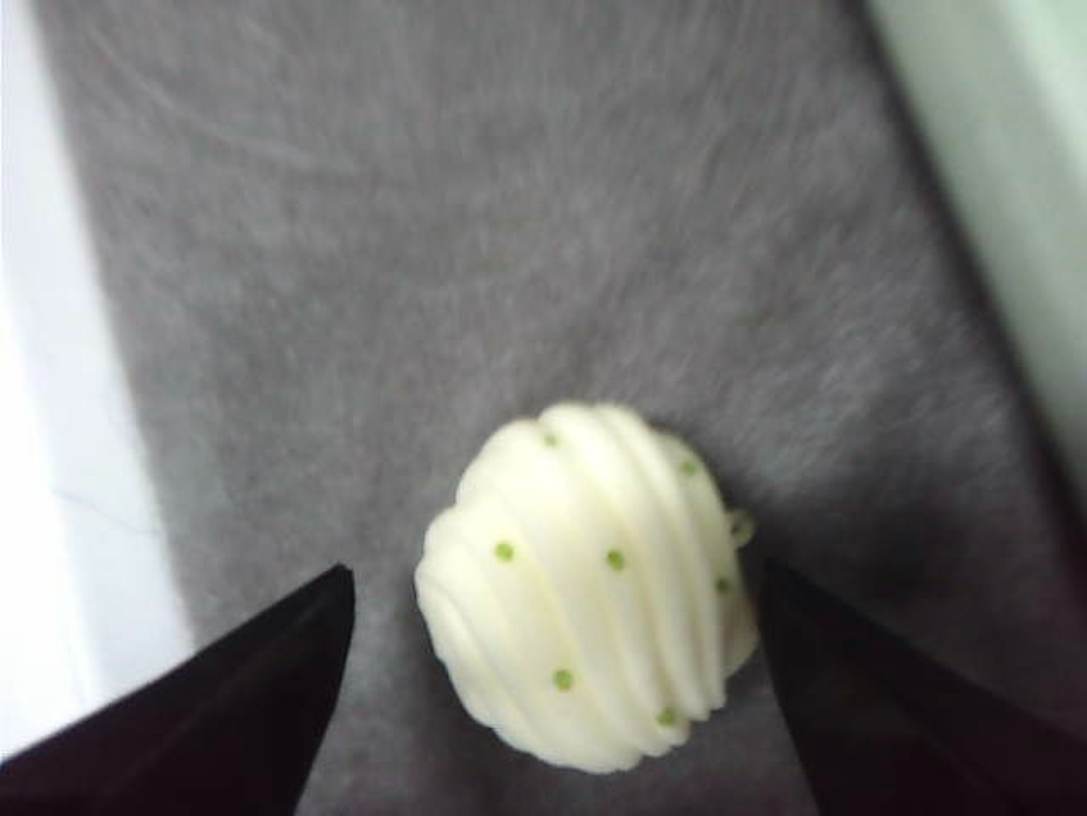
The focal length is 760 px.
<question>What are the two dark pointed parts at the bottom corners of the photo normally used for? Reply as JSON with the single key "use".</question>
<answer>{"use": "gripping and picking up objects"}</answer>
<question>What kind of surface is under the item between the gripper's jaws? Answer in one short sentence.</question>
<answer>It is resting on a soft, grey, fabric-like surface.</answer>
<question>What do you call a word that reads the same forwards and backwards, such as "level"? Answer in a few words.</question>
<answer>A palindrome</answer>
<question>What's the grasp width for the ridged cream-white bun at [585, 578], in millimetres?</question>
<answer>about 50 millimetres</answer>
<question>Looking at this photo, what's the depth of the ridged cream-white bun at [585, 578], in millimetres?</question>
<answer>about 110 millimetres</answer>
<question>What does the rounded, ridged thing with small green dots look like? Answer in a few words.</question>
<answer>A toy steamed scallion bun</answer>
